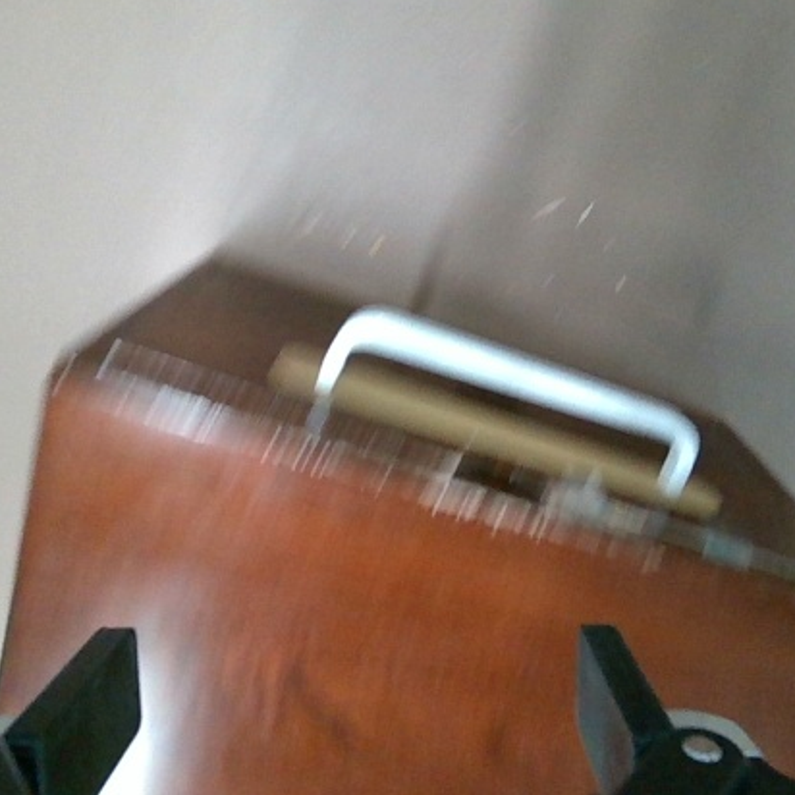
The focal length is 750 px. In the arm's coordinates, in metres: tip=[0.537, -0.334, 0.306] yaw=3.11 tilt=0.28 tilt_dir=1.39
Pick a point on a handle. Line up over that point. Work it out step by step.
Handle: at (392, 334)
Going straight down, the gripper lands at: (409, 288)
Gap right in the picture ≈ -0.003 m
Gap up in the picture ≈ 0.016 m, after correcting for the viewing angle (in raw pixels, the point is below the landing spot)
Picture right, in the arm's axes = (cos(yaw), sin(yaw)) = (cos(3.11), sin(3.11)) = (-1.000, 0.032)
Picture up, in the arm's axes = (-sin(yaw), cos(yaw)) = (-0.032, -1.000)
Move = gap right × picture right + gap up × picture up = -0.003 × (-1.000, 0.032) + 0.016 × (-0.032, -1.000) = (0.002, -0.016) m
Target = tip + move = (0.537, -0.334) + (0.002, -0.016) = (0.539, -0.350) m
Distance to move = √(0.002² + (-0.016)²) = 0.016 m
Lined up before moving (within 0.02 m)? 0.016 < 0.02, so yes
